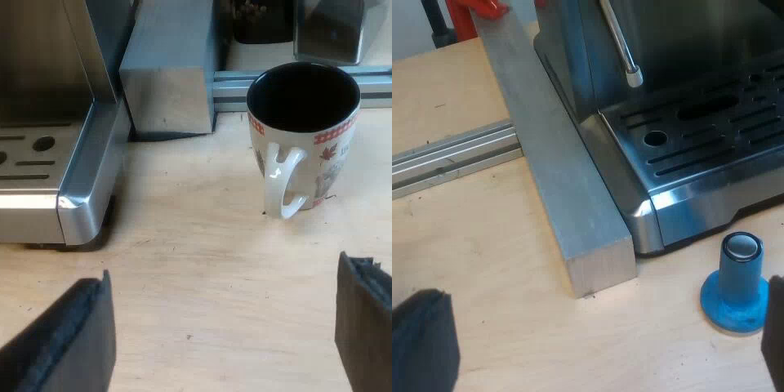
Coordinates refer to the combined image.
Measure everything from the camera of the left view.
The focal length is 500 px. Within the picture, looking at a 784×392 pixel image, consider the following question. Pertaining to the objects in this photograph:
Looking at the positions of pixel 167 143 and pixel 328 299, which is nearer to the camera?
pixel 328 299

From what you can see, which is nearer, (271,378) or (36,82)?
(271,378)

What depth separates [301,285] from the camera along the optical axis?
1.230 feet

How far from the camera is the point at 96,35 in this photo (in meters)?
0.424

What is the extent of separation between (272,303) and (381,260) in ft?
0.303

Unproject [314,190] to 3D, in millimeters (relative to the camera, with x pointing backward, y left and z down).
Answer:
(-396, -94, -4)

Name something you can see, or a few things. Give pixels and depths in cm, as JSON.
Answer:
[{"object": "mug", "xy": [304, 139], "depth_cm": 34.1}]

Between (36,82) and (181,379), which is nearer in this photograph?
(181,379)

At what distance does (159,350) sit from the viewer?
35.5 centimetres

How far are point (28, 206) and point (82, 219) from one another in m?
0.042

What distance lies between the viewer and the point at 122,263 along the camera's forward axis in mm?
411

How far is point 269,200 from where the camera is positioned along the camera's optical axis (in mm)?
356

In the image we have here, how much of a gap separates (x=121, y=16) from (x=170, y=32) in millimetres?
51

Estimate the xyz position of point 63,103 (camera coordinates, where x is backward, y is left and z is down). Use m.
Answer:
(-0.472, 0.123, -0.086)

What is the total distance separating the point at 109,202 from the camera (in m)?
0.459

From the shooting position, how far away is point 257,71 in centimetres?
51.2

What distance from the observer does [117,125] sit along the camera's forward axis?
18.11 inches

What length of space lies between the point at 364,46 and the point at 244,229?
26.4 cm
